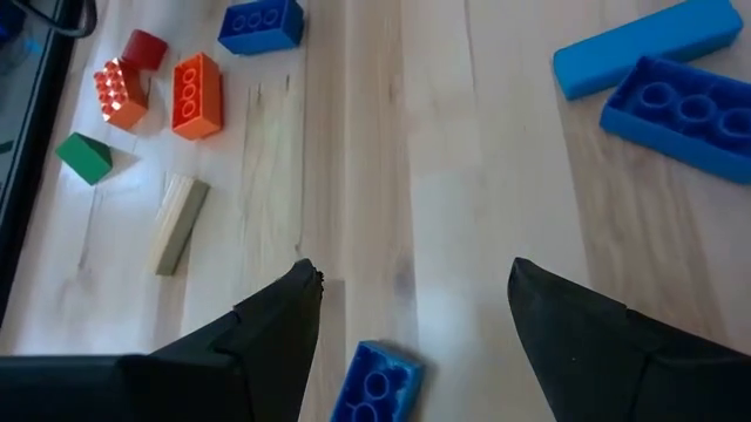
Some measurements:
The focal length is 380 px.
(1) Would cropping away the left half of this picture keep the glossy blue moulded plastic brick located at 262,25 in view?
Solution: no
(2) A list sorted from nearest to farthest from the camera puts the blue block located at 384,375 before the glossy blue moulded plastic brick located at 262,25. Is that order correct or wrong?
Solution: correct
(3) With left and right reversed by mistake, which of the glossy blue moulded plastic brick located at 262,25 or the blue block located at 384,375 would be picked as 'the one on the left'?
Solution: the blue block
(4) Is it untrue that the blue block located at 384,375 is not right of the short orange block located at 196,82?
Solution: yes
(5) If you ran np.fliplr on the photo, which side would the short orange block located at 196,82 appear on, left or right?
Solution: right
